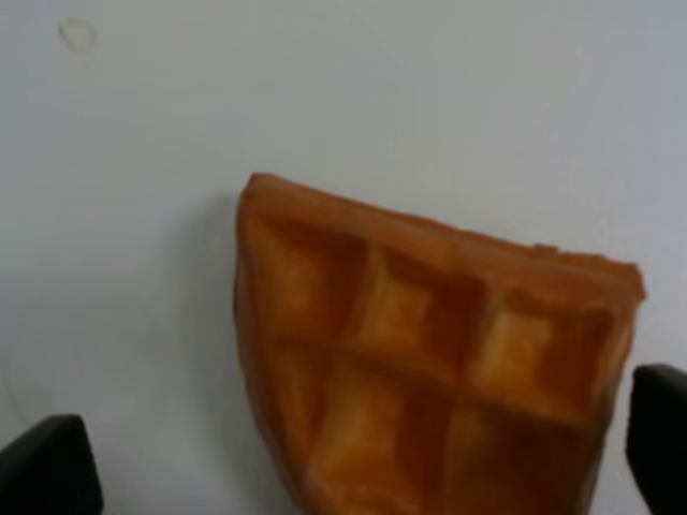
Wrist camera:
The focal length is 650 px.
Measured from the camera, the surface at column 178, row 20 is 16 cm away.
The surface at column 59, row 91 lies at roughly 16 cm from the camera.
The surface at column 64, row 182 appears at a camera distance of 16 cm.
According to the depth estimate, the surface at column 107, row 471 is 14 cm from the camera.
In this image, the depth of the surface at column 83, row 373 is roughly 15 cm.
